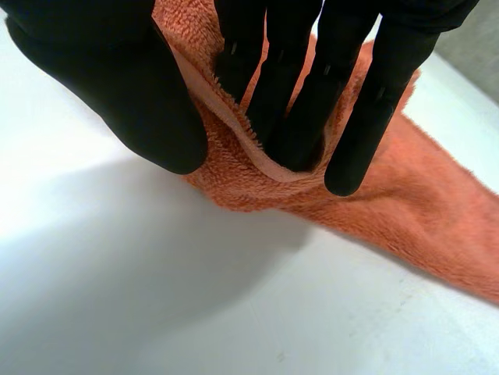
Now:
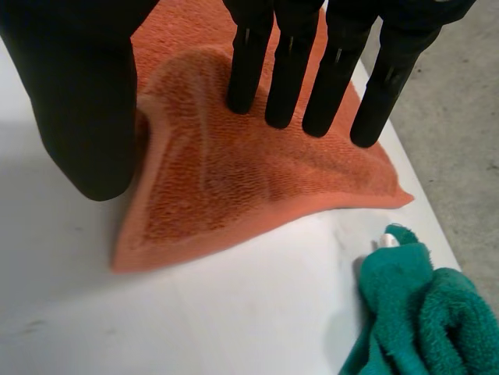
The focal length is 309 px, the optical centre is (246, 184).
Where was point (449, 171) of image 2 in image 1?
out of view
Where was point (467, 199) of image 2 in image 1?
out of view
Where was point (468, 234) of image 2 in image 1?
out of view
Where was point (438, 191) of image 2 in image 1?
out of view
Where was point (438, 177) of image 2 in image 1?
out of view
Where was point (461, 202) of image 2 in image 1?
out of view
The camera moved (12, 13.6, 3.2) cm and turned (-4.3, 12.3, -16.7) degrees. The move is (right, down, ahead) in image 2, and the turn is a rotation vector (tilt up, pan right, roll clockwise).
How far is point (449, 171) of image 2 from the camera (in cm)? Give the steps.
Same point in image 1: out of view, so can't triangulate
Depth ≈ 50.8 cm
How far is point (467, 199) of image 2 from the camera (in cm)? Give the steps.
Same point in image 1: out of view, so can't triangulate
Depth ≈ 50.0 cm
